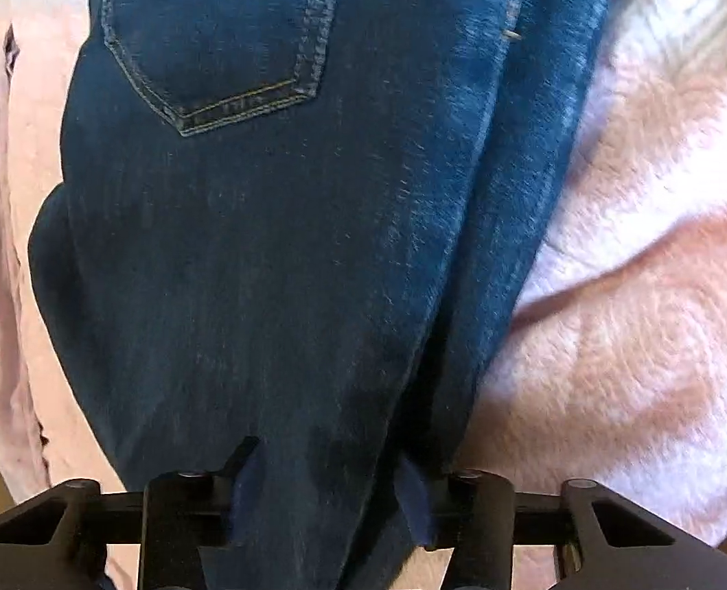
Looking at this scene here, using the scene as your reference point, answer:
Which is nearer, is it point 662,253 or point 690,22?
point 690,22

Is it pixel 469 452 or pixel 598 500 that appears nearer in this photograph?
pixel 598 500

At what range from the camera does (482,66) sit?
107 millimetres

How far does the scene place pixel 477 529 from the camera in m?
0.074

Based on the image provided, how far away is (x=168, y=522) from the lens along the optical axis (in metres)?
0.073

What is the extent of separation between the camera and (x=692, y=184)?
0.095m

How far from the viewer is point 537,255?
12.1 centimetres

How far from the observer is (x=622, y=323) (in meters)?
0.113

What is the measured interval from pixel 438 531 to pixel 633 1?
0.121 metres

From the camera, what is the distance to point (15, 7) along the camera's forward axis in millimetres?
405

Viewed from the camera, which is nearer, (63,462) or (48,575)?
(48,575)

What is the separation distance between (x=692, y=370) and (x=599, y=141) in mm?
59

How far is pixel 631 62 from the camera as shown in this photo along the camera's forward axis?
0.096 metres

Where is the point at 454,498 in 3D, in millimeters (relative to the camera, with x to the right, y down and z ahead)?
(18, 38, 90)

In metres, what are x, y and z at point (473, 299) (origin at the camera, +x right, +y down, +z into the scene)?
(0.028, 0.001, 0.127)

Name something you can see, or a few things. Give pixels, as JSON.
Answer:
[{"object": "jeans", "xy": [290, 196]}]

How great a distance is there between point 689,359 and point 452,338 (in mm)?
62
